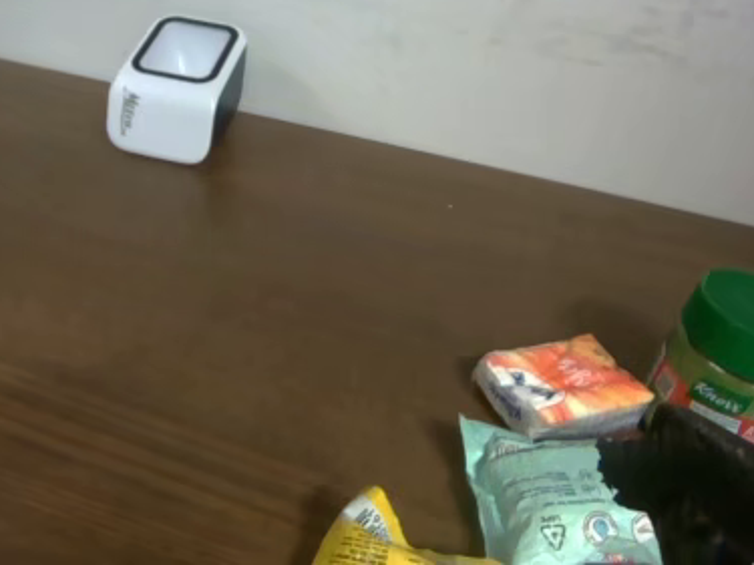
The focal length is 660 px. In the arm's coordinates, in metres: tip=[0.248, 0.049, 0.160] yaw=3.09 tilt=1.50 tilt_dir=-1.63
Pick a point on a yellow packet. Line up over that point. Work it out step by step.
Yellow packet: at (368, 533)
Where the gripper would land: below the picture
Offset right in the picture ≈ 0.041 m
Offset up in the picture ≈ 0.080 m
Picture right, in the arm's axes = (cos(yaw), sin(yaw)) = (cos(3.09), sin(3.09)) = (-0.999, 0.052)
Picture up, in the arm's axes = (-sin(yaw), cos(yaw)) = (-0.052, -0.999)
Move = offset right · picture right + offset up · picture up = 0.041 · (-0.999, 0.052) + 0.080 · (-0.052, -0.999) = (-0.045, -0.078) m
New position = tip + move = (0.248, 0.049) + (-0.045, -0.078) = (0.203, -0.029) m
Length of the move = √((-0.045)² + (-0.078)²) = 0.090 m
Already lined up (within 0.02 m)? 0.090 ≥ 0.02, so no
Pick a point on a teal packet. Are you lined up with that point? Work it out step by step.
Teal packet: at (555, 523)
Where the gripper would land: below the picture
Offset right in the picture ≈ 0.113 m
Offset up in the picture ≈ 0.091 m
Picture right, in the arm's axes = (cos(yaw), sin(yaw)) = (cos(3.09), sin(3.09)) = (-0.999, 0.052)
Picture up, in the arm's axes = (-sin(yaw), cos(yaw)) = (-0.052, -0.999)
Move = offset right · picture right + offset up · picture up = 0.113 · (-0.999, 0.052) + 0.091 · (-0.052, -0.999) = (-0.118, -0.085) m
New position = tip + move = (0.248, 0.049) + (-0.118, -0.085) = (0.130, -0.036) m
Length of the move = √((-0.118)² + (-0.085)²) = 0.145 m
Lined up (within 0.02 m)? 0.145 ≥ 0.02, so no
